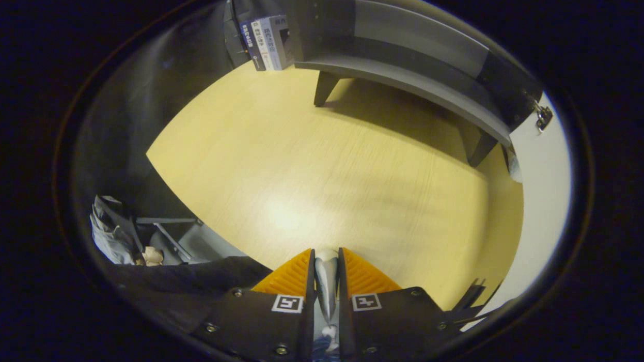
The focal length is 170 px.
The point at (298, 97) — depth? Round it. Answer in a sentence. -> Seen from the camera, the point at (298, 97) lies at a depth of 0.31m.
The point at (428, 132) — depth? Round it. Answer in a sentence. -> Seen from the camera, the point at (428, 132) lies at a depth of 0.26m.
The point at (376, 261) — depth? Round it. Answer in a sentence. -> Seen from the camera, the point at (376, 261) lies at a depth of 0.19m.
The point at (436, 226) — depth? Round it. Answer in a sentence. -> Seen from the camera, the point at (436, 226) lies at a depth of 0.20m.
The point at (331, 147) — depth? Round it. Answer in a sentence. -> Seen from the camera, the point at (331, 147) lies at a depth of 0.26m.
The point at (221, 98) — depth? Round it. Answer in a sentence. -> Seen from the camera, the point at (221, 98) lies at a depth of 0.34m.
